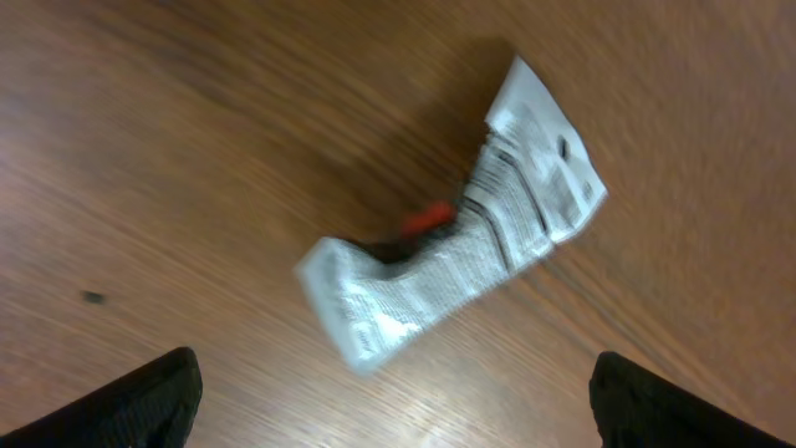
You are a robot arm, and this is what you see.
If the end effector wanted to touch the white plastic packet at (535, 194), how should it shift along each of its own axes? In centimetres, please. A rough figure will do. right by 5, up by 2 and forward by 8
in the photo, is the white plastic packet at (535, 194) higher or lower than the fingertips higher
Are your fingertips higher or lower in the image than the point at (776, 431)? higher
